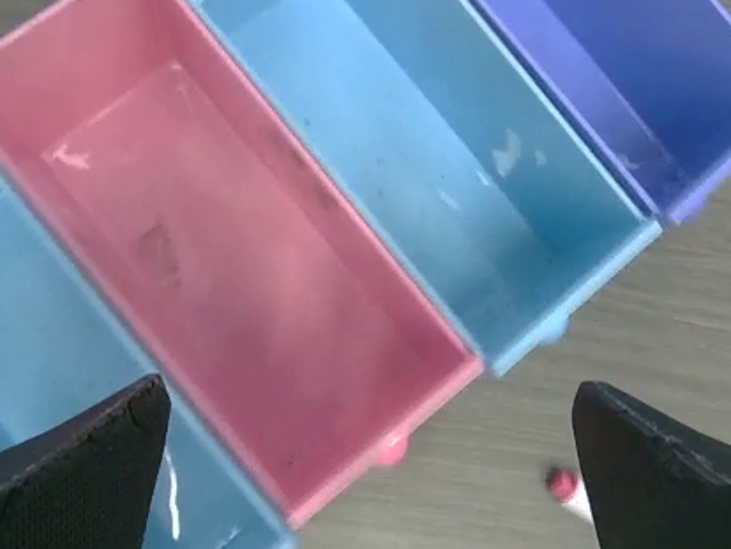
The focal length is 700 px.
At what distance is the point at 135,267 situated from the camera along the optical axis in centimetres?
27.4

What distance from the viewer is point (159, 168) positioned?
0.281 metres

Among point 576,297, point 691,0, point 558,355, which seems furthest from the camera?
point 558,355

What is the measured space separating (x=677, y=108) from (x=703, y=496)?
228 millimetres

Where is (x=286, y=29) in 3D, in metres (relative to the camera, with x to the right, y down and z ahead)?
(-0.033, -0.103, 0.297)

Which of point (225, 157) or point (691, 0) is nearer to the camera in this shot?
point (691, 0)

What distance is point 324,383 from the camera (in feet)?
0.901

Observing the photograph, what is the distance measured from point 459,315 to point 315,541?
0.351 ft

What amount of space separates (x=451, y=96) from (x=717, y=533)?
0.710 ft

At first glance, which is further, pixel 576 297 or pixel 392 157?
pixel 392 157

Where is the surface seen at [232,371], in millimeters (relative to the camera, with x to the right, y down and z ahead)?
(-52, 38, 272)

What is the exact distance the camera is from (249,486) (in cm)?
19.5

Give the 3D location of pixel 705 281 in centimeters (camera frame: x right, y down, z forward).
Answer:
(15.1, 0.3, 30.1)

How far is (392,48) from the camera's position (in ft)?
0.961

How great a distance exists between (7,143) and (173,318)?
8.4 cm

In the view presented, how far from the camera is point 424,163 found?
0.963 feet

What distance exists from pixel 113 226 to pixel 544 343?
7.10 inches

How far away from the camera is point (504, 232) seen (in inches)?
11.50

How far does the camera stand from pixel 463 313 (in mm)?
286

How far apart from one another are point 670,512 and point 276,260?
0.661ft

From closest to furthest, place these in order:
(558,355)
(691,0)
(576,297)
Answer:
1. (576,297)
2. (691,0)
3. (558,355)

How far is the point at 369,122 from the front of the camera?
0.294 metres
